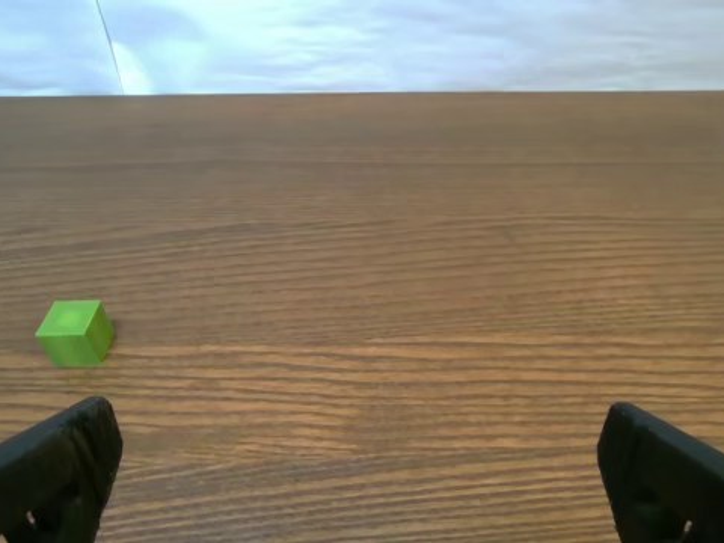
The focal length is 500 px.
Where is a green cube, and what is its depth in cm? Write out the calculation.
Pixel: (74, 332)
Opposite edges: (73, 300), (76, 366)
Size in pixels = √((76 - 73)² + (366 - 300)²) = 66 px
Actual size ≈ 3.8 cm
Depth = focal length × actual size / size in pixels = 500 × 3.8 / 66 = 28.8 cm
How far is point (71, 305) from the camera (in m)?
0.28
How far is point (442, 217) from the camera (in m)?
0.39
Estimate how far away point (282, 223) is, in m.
0.38
